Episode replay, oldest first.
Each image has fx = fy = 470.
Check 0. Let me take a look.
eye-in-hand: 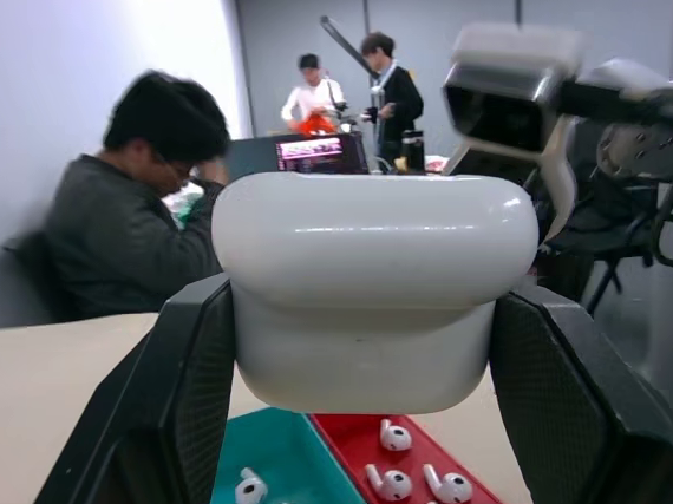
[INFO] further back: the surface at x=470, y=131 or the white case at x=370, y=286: The surface at x=470, y=131.
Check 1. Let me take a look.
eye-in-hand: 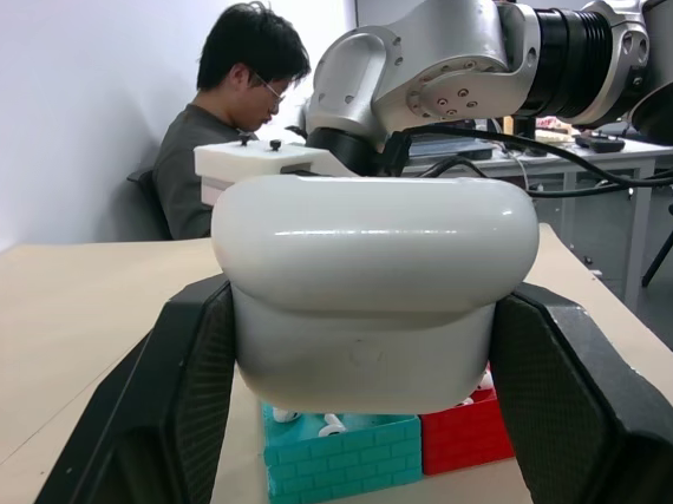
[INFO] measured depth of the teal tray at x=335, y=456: 23.3 centimetres.
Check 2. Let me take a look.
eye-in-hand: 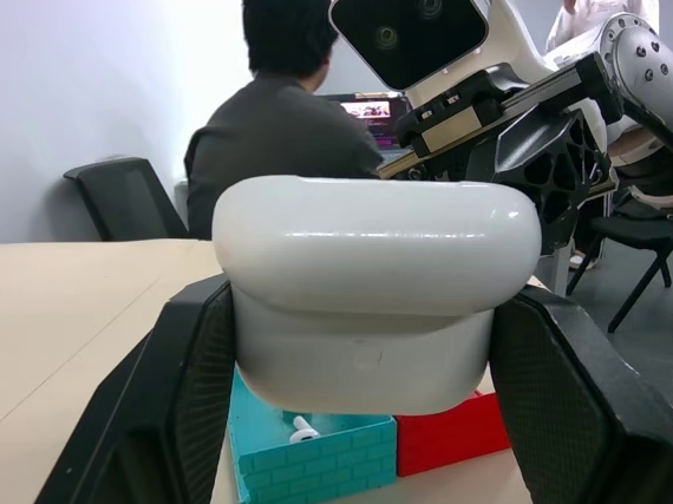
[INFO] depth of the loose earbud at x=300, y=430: 27.5 centimetres.
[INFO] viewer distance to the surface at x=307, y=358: 8.8 centimetres.
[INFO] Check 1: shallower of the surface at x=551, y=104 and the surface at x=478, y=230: The surface at x=478, y=230.
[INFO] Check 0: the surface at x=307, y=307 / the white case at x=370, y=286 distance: 1.3 centimetres.
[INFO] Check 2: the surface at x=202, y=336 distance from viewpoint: 7.2 centimetres.
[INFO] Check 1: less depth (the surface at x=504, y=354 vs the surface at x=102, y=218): The surface at x=504, y=354.
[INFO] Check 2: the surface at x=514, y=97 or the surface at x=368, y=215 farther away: The surface at x=514, y=97.
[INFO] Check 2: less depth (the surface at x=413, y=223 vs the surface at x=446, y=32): The surface at x=413, y=223.
